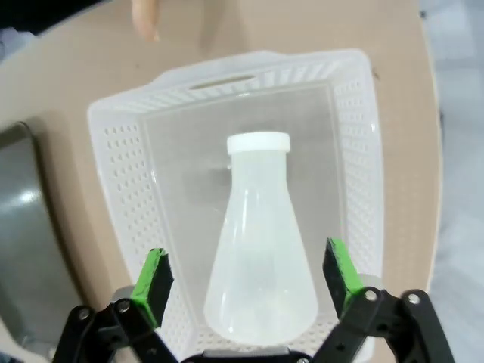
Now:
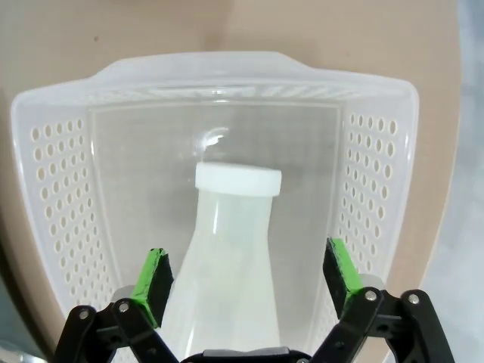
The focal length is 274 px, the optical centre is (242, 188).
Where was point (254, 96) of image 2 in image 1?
[262, 88]
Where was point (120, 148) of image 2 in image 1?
[169, 143]
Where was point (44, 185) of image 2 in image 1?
[116, 170]
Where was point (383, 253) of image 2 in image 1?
[375, 179]
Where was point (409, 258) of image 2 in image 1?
[420, 203]
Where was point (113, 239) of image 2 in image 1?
[169, 218]
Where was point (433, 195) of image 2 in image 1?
[427, 144]
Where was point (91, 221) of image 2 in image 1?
[151, 203]
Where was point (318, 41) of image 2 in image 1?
[301, 39]
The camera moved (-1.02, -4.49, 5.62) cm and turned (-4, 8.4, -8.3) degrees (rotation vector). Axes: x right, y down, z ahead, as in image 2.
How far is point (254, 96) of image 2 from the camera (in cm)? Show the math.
Match in image 1: (262, 88)
Lens distortion: too large to triangulate
Depth ≈ 17.7 cm
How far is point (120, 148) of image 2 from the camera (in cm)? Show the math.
Match in image 1: (169, 143)
Lens distortion: too large to triangulate
Depth ≈ 18.8 cm
